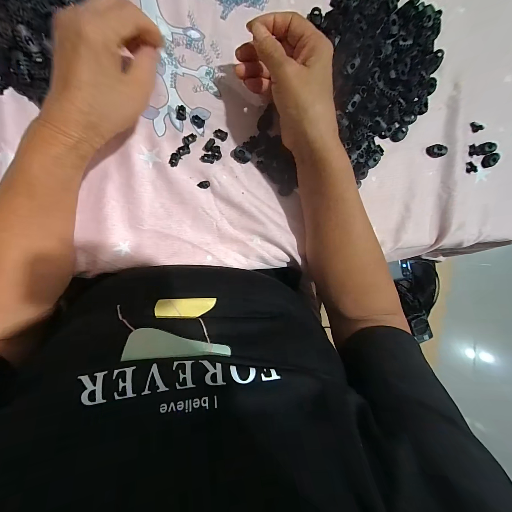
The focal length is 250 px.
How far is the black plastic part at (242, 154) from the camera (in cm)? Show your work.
Edges: (236, 147), (249, 161)
Physical size ≈ 2.4 cm
Apparent size = sqrt((249 - 236)^2 + (161 - 147)^2) = 19 px
Depth = focal length * physical size / apparent size = 250 * 2.4 / 19 = 31.6 cm
